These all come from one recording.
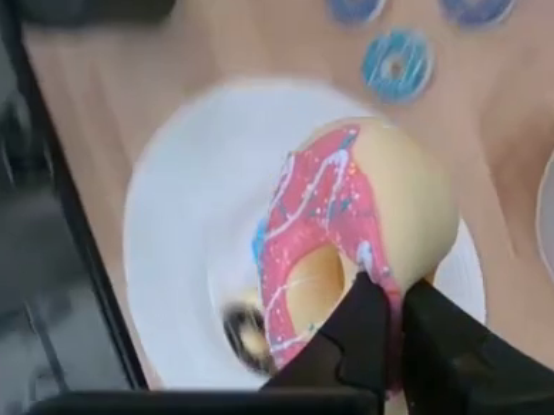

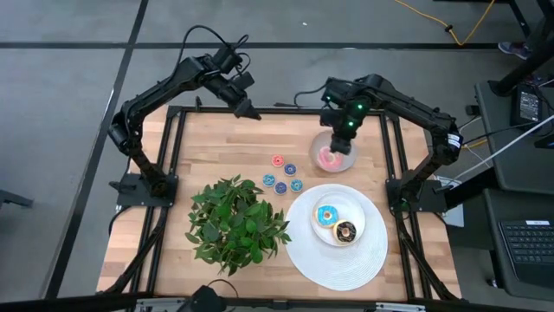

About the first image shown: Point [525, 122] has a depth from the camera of 0.286 m.
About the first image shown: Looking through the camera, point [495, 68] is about 0.290 m away.
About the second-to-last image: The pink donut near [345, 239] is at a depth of 0.105 m.
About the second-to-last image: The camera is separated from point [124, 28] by 0.459 m.
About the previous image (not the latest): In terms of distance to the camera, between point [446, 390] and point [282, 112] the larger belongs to point [282, 112].
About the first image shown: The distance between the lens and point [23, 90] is 0.539 m.
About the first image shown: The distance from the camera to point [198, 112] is 0.421 m.
